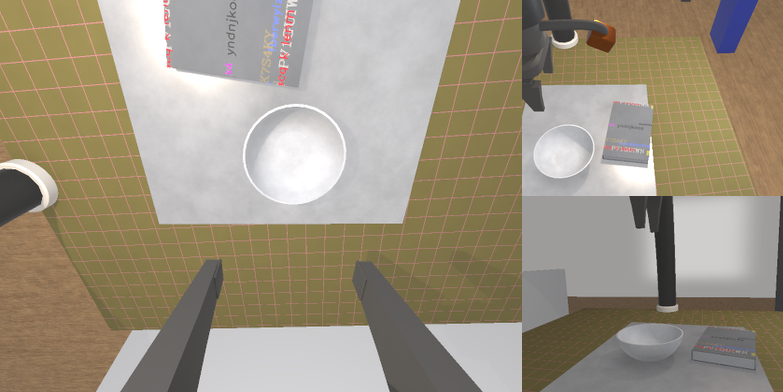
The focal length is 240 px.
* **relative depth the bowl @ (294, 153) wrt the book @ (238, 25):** 3.1 inches
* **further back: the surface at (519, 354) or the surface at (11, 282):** the surface at (11, 282)
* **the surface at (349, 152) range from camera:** 14.5 inches
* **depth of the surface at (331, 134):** 13.1 inches
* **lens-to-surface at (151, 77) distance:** 13.7 inches
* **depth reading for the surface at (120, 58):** 13.4 inches
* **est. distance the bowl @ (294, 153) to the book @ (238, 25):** 7.0 inches
